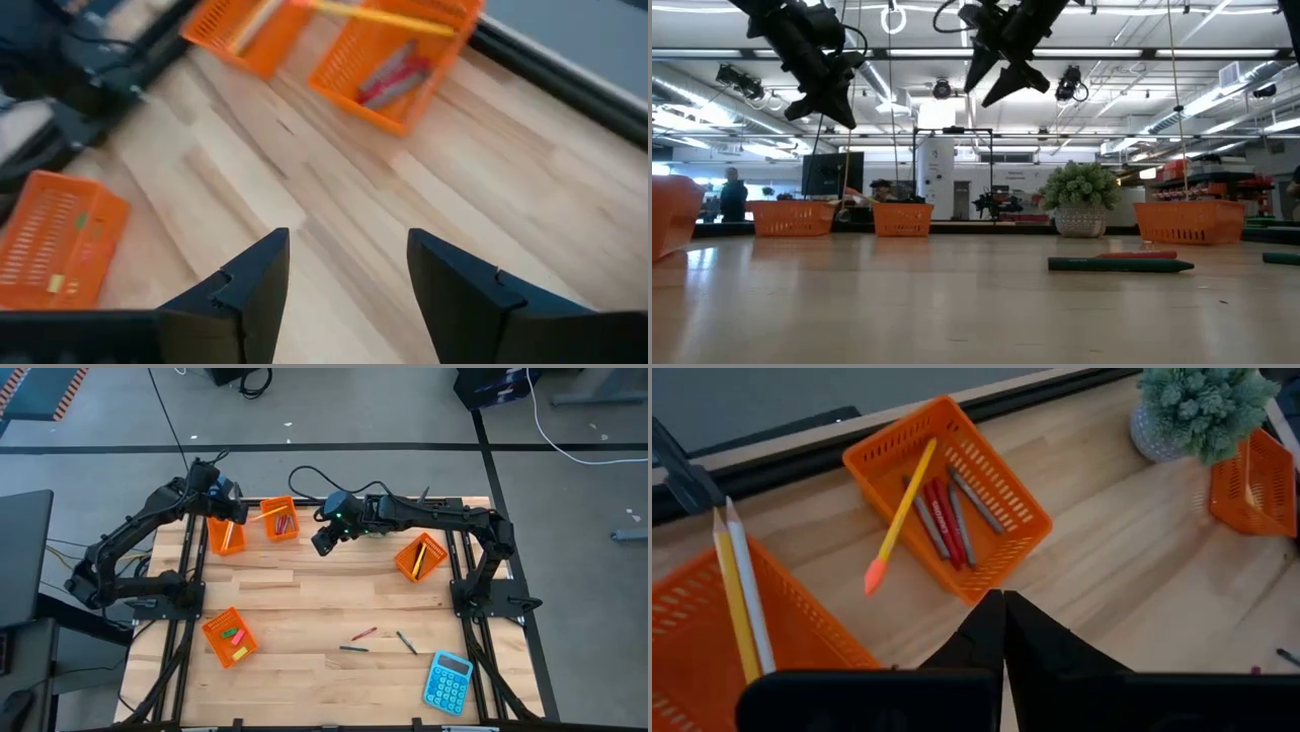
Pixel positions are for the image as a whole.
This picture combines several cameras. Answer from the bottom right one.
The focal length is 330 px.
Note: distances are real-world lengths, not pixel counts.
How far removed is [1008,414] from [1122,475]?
175mm

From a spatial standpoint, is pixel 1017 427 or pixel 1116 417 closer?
pixel 1017 427

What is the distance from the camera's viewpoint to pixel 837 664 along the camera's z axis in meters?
0.249

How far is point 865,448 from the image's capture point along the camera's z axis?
24.8 centimetres

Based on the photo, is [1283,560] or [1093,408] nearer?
[1093,408]

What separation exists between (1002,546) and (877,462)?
13.9 centimetres

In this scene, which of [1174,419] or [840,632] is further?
[1174,419]

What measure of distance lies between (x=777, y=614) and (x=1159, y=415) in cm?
44.3

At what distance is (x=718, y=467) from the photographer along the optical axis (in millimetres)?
237

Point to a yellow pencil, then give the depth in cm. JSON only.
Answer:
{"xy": [900, 509], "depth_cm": 26.1}

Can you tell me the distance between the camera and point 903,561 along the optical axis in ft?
0.965

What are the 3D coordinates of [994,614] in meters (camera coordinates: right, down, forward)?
(0.004, 0.016, 0.086)

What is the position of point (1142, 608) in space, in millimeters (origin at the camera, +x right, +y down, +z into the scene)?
(200, 67, 397)

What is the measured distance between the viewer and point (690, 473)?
21.9cm

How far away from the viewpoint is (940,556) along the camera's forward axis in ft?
1.003

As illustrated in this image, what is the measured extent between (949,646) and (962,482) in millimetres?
274

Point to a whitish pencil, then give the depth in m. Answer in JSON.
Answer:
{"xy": [752, 595], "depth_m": 0.202}

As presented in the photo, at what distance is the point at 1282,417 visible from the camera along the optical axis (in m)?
0.653

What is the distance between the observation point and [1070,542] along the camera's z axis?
1.231 feet

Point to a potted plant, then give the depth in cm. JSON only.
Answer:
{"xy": [1200, 408], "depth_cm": 35.4}
